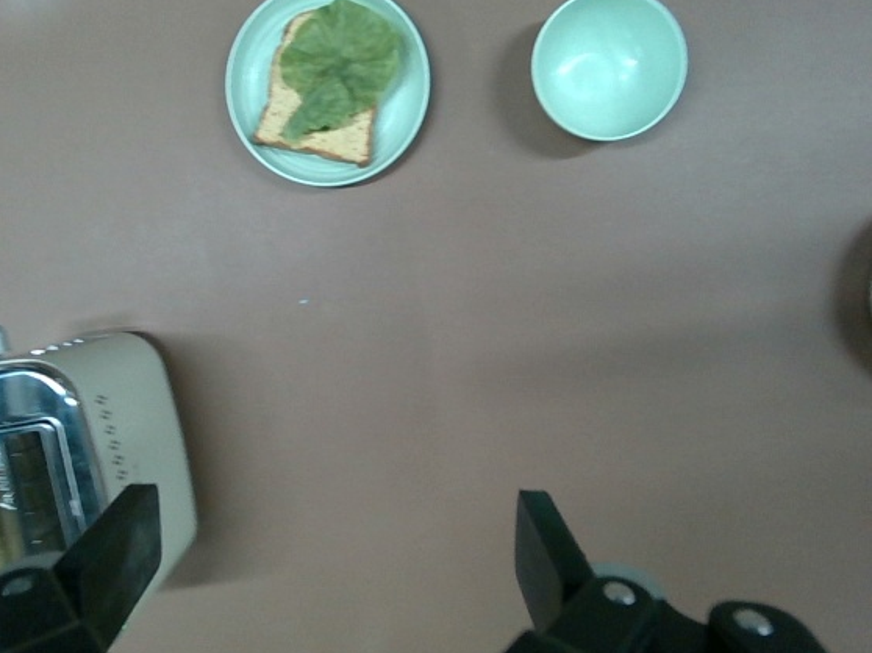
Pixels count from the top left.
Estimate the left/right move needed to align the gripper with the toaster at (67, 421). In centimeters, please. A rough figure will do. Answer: 23 centimeters left
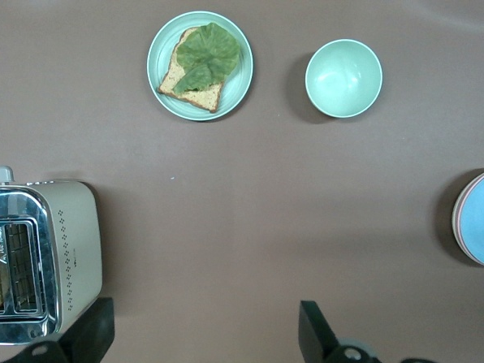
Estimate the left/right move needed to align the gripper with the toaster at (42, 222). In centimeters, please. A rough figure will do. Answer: 27 centimeters left
